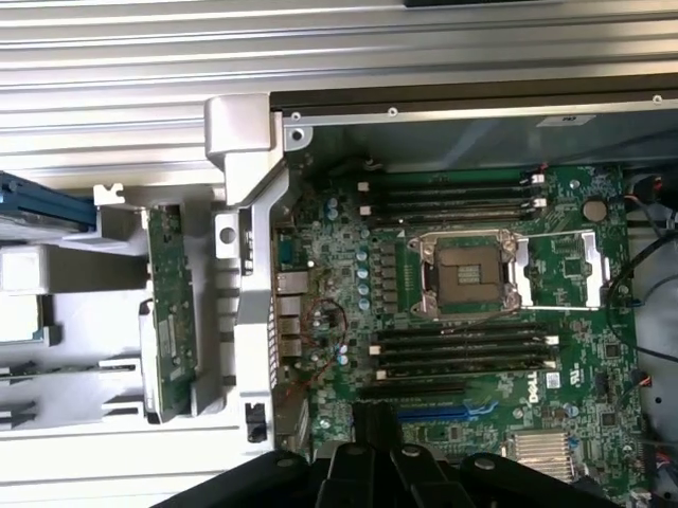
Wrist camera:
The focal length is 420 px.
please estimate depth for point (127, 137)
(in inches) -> About 15.3 inches
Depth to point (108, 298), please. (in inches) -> About 14.7 inches
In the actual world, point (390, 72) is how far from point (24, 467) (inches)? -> About 19.4 inches
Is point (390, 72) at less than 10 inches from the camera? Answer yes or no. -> No
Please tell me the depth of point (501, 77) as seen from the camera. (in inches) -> About 15.3 inches
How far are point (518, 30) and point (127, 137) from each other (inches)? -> About 15.1 inches
